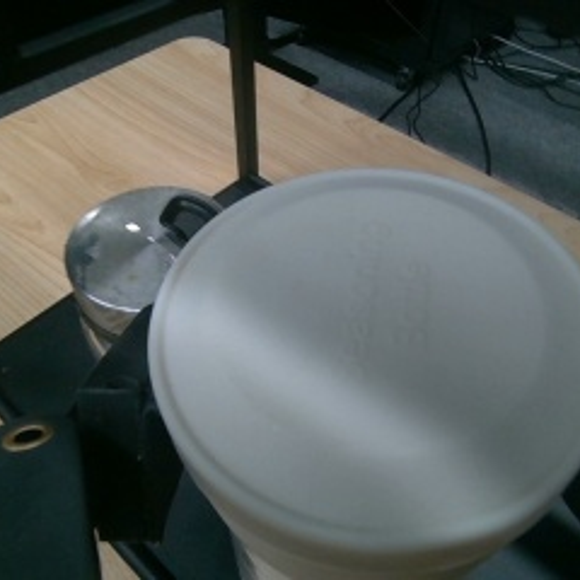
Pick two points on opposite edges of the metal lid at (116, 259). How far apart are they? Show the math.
Actual size: about 5.0 cm
Opposite edges: (79, 310), (170, 187)
Size in pixels = sqrt((170 - 79)^2 + (310 - 187)^2) = 153 px
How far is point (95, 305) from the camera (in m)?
0.149
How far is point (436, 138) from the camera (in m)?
1.602
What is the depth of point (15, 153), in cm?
36.9
